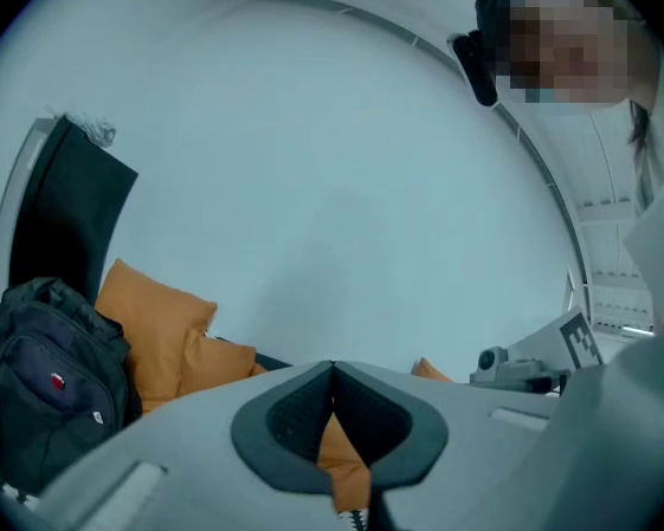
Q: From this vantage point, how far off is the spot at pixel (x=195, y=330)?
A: 397mm.
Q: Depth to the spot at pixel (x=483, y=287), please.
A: 789mm.
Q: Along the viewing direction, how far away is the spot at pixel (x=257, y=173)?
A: 568mm.
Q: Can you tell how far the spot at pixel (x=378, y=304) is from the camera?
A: 640mm.
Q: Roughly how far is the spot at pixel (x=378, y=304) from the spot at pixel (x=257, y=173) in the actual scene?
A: 644mm.
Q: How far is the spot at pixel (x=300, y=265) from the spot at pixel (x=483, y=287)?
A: 951mm.
